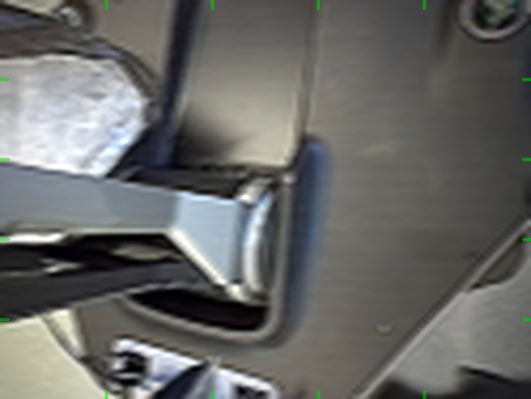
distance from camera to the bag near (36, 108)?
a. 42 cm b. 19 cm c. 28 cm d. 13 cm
c
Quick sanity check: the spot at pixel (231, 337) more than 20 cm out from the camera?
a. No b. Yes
b
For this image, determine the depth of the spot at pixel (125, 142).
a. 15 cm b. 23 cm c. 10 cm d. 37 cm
d
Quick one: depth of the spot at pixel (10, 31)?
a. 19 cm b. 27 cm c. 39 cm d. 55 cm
b
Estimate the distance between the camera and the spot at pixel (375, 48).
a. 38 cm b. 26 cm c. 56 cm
a
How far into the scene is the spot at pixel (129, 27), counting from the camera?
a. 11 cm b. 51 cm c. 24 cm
b
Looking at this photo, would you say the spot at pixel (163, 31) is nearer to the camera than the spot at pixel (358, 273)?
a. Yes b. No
b
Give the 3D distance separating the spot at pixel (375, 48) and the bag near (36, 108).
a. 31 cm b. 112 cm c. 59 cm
a
